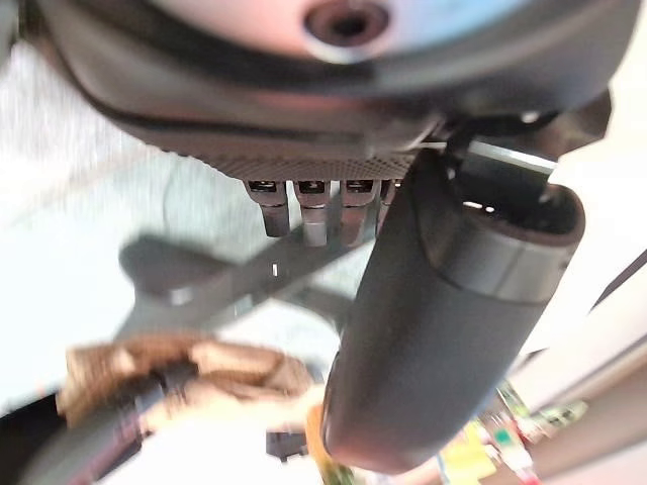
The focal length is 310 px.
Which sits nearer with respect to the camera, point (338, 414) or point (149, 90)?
point (149, 90)

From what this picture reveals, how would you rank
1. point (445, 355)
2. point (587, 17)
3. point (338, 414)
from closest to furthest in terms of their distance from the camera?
1. point (587, 17)
2. point (445, 355)
3. point (338, 414)

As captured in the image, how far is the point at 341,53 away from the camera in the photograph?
4.6 cm

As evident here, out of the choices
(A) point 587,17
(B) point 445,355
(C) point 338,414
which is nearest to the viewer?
(A) point 587,17

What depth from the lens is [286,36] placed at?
0.04m

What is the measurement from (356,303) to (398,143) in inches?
1.69

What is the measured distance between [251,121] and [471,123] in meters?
0.04

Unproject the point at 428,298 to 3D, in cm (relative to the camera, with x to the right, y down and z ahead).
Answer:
(1.8, 0.9, 6.3)

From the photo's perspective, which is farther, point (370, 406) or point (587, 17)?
point (370, 406)

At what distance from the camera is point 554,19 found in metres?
0.04

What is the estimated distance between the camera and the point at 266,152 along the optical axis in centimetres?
7.2

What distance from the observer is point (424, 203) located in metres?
0.06

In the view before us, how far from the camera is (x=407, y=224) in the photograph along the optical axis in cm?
6.5

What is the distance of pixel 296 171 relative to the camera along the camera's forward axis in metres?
0.10

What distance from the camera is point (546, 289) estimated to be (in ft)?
0.20

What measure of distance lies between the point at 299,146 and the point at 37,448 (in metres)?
0.22

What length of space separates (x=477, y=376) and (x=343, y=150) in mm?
58

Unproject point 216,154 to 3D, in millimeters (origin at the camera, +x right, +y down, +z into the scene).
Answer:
(-30, -25, 74)

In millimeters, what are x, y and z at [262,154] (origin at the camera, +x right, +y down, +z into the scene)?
(-19, -24, 73)

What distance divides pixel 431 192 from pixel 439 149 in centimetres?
1.1

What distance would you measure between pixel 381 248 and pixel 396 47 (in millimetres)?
41

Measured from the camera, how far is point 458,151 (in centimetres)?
5.8

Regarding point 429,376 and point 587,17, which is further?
point 429,376
